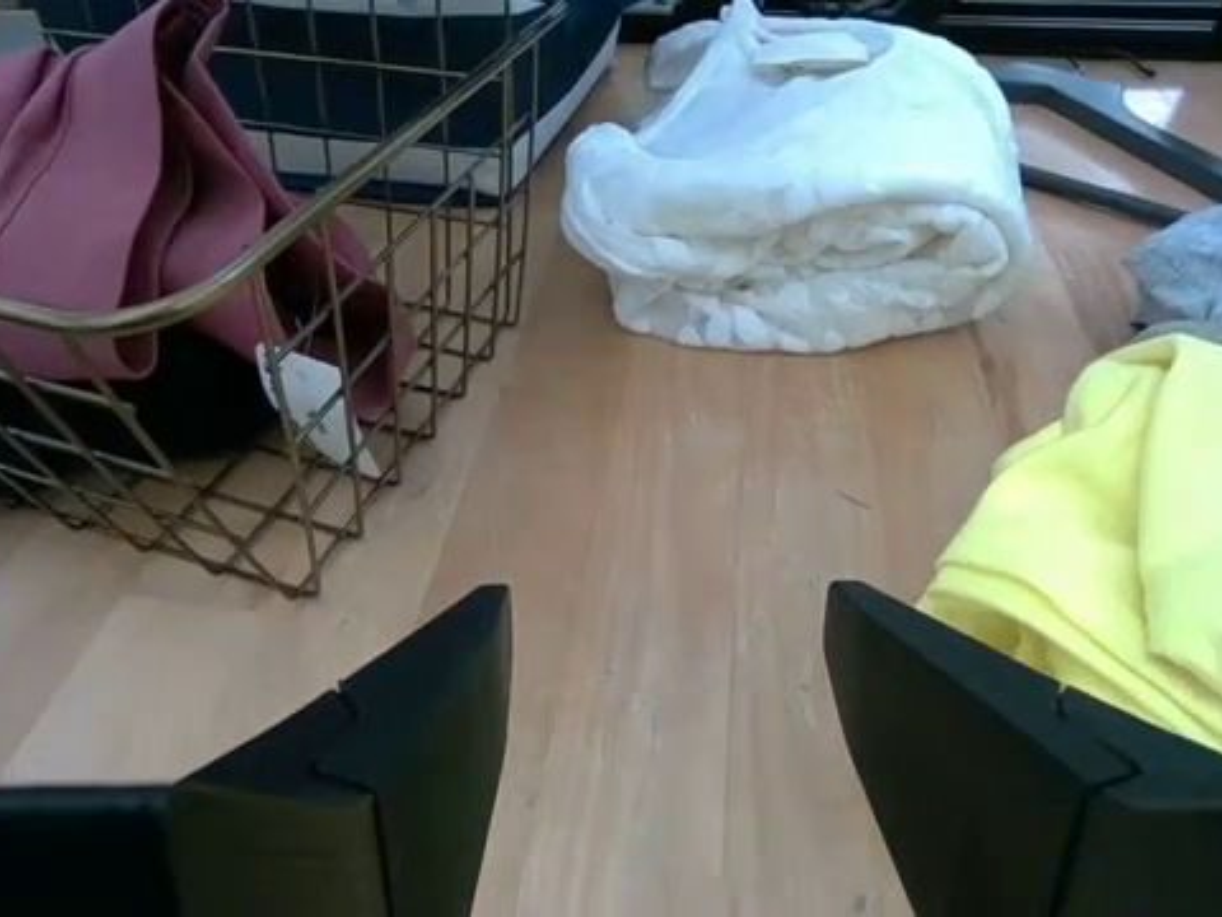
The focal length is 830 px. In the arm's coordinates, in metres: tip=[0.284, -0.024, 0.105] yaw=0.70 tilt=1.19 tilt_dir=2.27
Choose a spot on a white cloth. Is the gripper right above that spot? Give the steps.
White cloth: at (798, 179)
Going straight down, the gripper lands: below the image
Error right in the image ≈ 0.063 m
Error up in the image ≈ 0.216 m
Image right, in the arm's axes = (cos(yaw), sin(yaw)) = (cos(0.70), sin(0.70)) = (0.765, 0.644)
Image up, in the arm's axes = (-sin(yaw), cos(yaw)) = (-0.644, 0.765)
Move = error right × image right + error up × image up = 0.063 × (0.765, 0.644) + 0.216 × (-0.644, 0.765) = (-0.091, 0.206) m
Target = tip + move = (0.284, -0.024) + (-0.091, 0.206) = (0.193, 0.182) m
Length of the move = √((-0.091)² + 0.206²) = 0.225 m
Lined up (within 0.02 m)? 0.225 ≥ 0.02, so no
